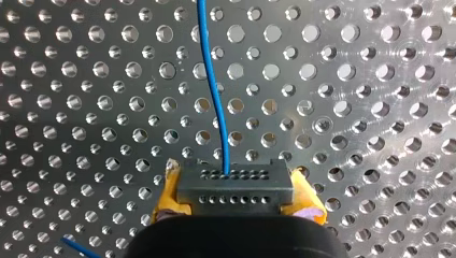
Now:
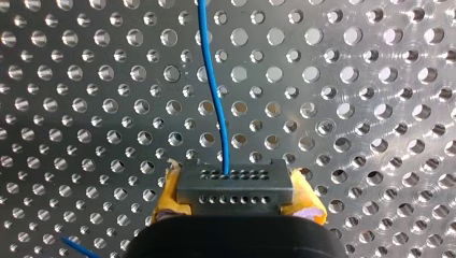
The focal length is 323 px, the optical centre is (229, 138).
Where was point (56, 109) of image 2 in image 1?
[50, 106]
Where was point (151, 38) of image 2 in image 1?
[146, 34]
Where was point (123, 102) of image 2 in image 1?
[118, 99]
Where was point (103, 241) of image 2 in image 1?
[99, 239]
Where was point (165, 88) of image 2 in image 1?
[160, 85]
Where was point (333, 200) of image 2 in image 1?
[330, 198]
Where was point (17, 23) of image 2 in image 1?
[10, 18]
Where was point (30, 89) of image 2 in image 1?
[24, 86]
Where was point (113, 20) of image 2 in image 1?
[108, 16]
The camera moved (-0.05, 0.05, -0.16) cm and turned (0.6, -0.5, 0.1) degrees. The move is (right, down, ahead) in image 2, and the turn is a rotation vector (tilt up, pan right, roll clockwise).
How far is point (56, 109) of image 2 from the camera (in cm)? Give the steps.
Same point in image 1: (50, 106)
Lens distortion: small
Without the rotation = (50, 106) rotated by (-0.6, 0.5, -0.1) degrees = (54, 110)
Shift in x = 54 − 56 = -2 px, too small to triangulate
Depth by eye ≈ 20.7 cm
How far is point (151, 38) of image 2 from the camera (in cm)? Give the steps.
Same point in image 1: (146, 34)
Lens distortion: small
Without the rotation = (146, 34) rotated by (-0.6, 0.5, -0.1) degrees = (149, 38)
Shift in x = 149 − 151 = -2 px, too small to triangulate
Depth by eye ≈ 18.6 cm
